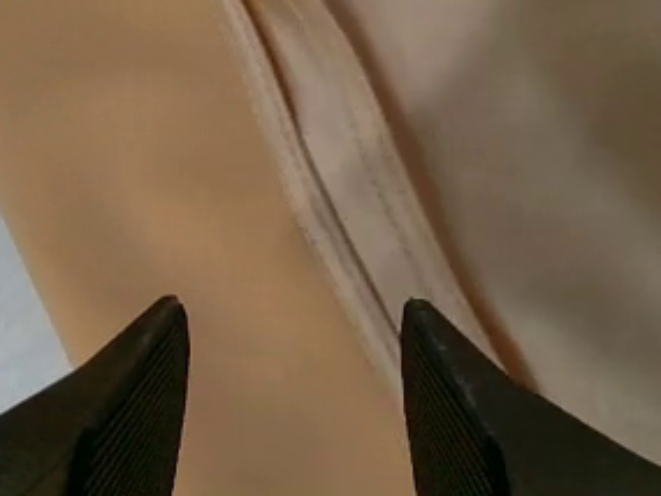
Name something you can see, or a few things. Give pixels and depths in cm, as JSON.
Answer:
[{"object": "layered napkin", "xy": [604, 1], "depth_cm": 16.3}]

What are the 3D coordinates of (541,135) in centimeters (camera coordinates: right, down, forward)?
(4.0, -2.1, 17.2)

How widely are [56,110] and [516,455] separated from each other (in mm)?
144

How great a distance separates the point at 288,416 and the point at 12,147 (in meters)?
0.085

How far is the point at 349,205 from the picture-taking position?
0.607 ft

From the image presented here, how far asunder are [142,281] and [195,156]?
0.030 m

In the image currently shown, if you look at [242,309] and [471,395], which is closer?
[471,395]

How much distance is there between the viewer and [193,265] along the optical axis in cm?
19.3

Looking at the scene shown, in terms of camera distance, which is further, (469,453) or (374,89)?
(374,89)

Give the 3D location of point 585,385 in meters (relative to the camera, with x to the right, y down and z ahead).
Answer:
(0.049, 0.027, 0.179)

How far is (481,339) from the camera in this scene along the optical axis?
0.597 feet

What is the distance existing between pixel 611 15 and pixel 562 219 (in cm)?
3.9

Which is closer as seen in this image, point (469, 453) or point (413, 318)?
point (469, 453)

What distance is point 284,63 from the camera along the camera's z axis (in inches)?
7.21

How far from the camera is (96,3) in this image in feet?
0.632

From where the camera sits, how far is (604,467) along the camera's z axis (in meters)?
0.083

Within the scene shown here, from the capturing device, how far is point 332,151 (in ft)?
0.602

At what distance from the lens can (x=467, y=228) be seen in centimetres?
18.0
